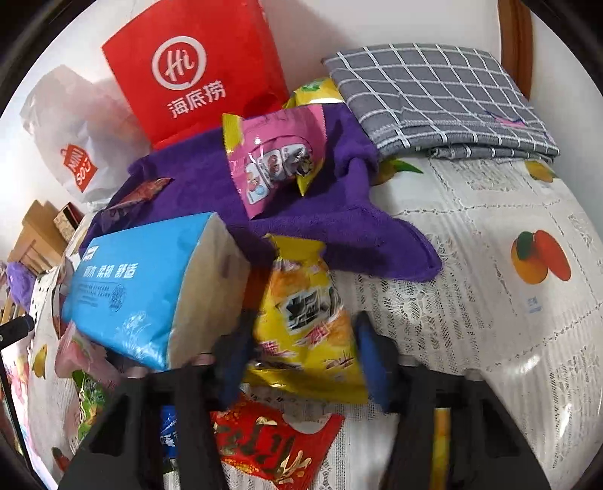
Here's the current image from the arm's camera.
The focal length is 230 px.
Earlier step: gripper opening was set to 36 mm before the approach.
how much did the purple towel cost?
can't tell from the photo
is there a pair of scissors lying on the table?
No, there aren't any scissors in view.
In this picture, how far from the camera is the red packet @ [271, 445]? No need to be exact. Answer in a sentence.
It's about 74 mm away.
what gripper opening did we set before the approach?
36 mm
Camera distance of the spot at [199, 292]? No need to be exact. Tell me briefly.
Close to 103 mm.
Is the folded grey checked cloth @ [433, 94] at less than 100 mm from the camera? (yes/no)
no
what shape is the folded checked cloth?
It's roughly rectangular with rounded corners.
